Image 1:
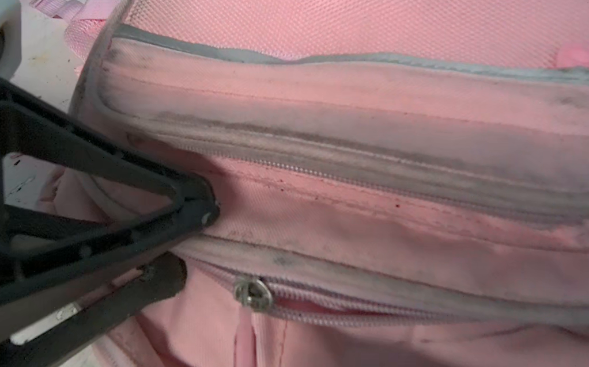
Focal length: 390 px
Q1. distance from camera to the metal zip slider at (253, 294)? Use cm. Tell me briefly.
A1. Around 13.5 cm.

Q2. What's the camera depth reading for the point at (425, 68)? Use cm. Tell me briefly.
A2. Estimated at 15.1 cm.

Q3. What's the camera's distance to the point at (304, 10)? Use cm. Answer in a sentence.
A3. It's 17.9 cm away.

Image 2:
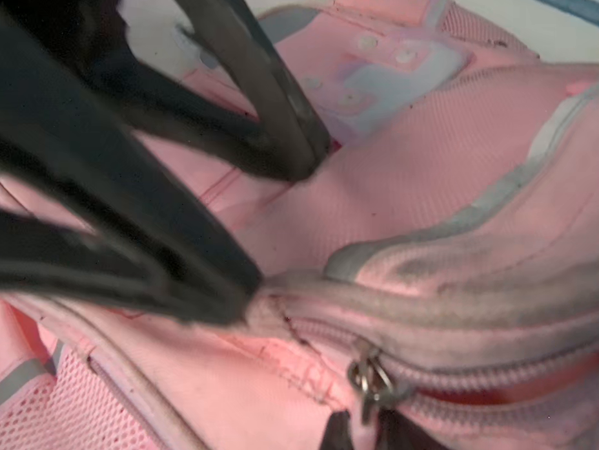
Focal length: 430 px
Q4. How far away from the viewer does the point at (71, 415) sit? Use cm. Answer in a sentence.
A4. The point at (71, 415) sits about 17.3 cm away.

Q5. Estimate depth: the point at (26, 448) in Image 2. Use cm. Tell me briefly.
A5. Roughly 17.3 cm from the viewpoint.

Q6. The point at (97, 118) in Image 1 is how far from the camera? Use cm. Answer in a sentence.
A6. That's 14.7 cm.

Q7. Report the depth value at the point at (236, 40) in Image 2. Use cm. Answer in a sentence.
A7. The camera is 10.0 cm from the point at (236, 40) in Image 2.

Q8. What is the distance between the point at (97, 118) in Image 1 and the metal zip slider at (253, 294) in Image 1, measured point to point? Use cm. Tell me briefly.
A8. About 9.0 cm, straight-line.

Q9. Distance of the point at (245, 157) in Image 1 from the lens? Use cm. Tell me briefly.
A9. 14.0 cm, roughly.

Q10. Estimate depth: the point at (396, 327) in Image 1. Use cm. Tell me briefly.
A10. About 14.0 cm.

